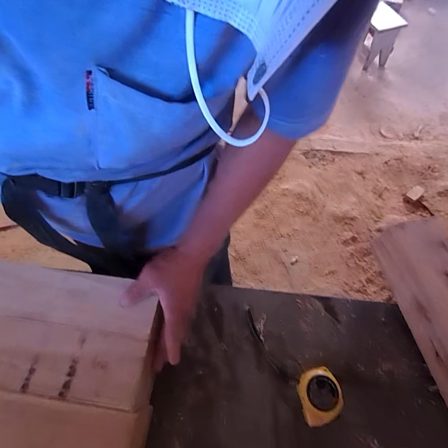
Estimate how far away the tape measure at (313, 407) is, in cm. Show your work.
Opposite edges: (312, 367), (327, 424)
Actual size ≈ 7.9 cm
Apparent size = √((327 - 312)² + (424 - 367)²) = 59 px
Focal length ≈ 260 px
Distance = focal length · actual size / apparent size = 260 · 7.9 / 59 = 34.8 cm
